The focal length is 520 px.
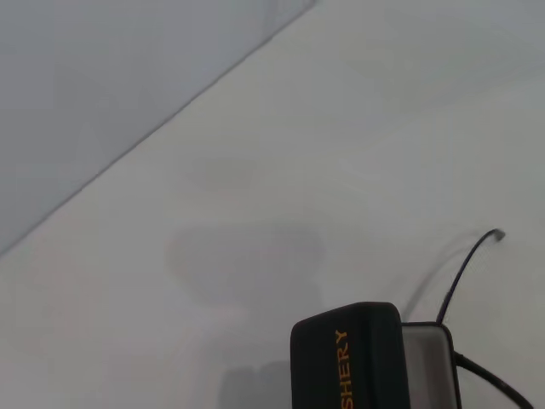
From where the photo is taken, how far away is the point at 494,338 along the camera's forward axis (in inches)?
13.01

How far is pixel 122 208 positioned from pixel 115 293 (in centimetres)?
6.6

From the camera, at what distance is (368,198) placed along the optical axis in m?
0.394

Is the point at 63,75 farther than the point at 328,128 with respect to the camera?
No

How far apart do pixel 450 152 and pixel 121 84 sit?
0.266 m

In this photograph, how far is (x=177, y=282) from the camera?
0.335 metres

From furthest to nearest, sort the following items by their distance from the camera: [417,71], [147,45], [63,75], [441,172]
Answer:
[417,71] → [441,172] → [147,45] → [63,75]

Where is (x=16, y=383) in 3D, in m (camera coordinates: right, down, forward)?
(-0.138, 0.097, 0.289)

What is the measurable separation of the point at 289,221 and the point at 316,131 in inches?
3.83

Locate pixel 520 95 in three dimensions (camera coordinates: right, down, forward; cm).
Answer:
(23.7, -10.4, 48.9)

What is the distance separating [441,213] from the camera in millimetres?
392

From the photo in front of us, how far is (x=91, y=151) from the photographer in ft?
1.130

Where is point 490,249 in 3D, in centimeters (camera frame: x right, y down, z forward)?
(16.0, 3.0, 37.5)

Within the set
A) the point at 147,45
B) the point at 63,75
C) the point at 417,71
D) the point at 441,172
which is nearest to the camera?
the point at 63,75

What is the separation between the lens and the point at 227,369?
30.3cm

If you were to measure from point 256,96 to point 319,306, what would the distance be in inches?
8.02

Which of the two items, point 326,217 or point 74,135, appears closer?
point 74,135

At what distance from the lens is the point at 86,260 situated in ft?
1.113

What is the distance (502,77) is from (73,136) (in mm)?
399

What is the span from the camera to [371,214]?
385mm

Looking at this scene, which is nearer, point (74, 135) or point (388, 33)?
point (74, 135)

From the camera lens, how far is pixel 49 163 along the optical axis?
0.315 meters

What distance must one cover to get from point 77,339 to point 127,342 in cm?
2.9
